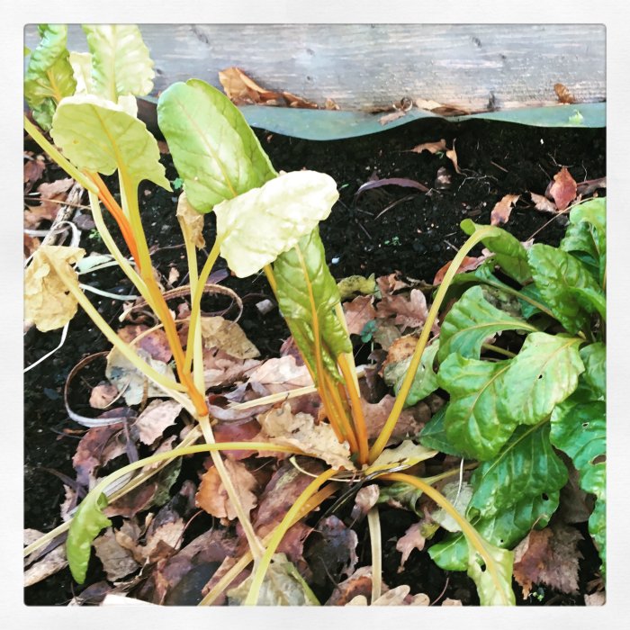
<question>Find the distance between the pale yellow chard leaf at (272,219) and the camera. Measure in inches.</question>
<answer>37.4 inches</answer>
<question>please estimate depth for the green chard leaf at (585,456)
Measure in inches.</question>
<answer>40.2 inches</answer>
